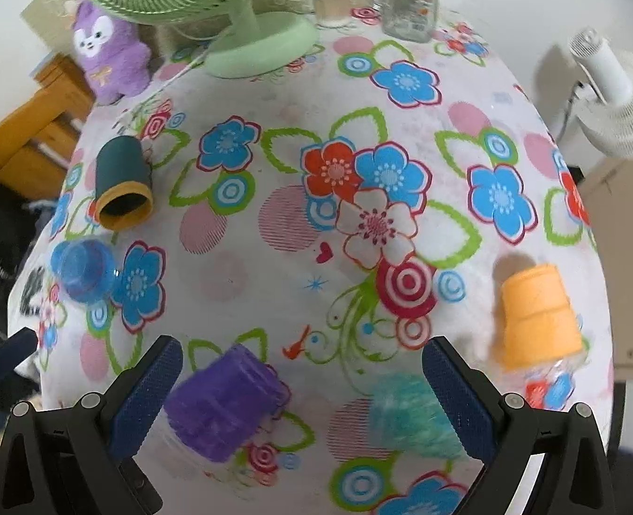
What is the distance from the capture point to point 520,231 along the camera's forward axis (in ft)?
0.73

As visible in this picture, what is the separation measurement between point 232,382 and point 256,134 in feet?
0.80

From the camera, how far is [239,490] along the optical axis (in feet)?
0.62

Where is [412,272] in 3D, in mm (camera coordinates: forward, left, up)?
(226, -78, -12)

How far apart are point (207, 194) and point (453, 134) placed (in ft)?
0.86

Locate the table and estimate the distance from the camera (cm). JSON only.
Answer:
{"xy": [285, 263], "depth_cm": 24.2}

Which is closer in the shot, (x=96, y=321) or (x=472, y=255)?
(x=472, y=255)

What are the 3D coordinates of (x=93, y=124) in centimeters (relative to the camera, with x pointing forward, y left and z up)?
(36.2, 39.7, 24.2)

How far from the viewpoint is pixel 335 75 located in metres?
0.30

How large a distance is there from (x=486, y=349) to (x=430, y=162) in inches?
6.97

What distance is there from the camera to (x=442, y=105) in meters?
0.27

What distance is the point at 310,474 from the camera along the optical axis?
0.617 ft

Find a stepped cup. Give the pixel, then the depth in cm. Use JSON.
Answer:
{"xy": [538, 315], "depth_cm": 15.3}

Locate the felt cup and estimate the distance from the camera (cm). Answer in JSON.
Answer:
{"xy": [122, 183], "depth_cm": 23.2}

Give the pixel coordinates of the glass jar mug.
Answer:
(409, 0)

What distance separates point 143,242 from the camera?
270mm

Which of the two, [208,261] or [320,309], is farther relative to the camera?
[208,261]

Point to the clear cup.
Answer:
[84, 271]

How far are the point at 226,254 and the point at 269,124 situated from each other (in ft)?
0.50

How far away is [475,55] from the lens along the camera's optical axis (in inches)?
11.59

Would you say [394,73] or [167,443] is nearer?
[167,443]

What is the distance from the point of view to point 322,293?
0.23 m

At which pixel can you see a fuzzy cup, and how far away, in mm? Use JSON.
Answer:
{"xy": [224, 409], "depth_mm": 163}
